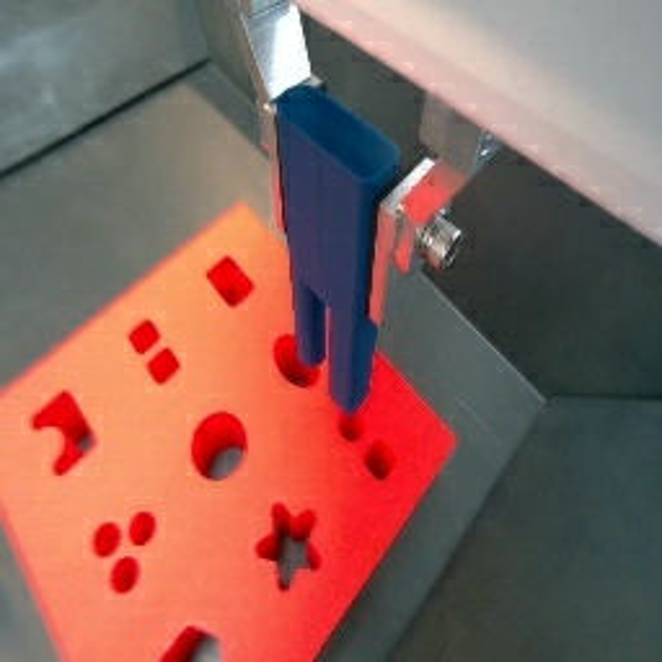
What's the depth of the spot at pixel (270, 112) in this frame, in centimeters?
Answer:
12.0
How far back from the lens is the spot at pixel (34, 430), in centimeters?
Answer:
25.8
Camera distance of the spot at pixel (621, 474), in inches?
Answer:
10.0
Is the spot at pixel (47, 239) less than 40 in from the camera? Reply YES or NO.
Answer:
YES.
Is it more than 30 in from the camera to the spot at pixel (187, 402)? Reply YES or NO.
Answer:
NO.
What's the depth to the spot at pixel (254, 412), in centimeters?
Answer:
27.1
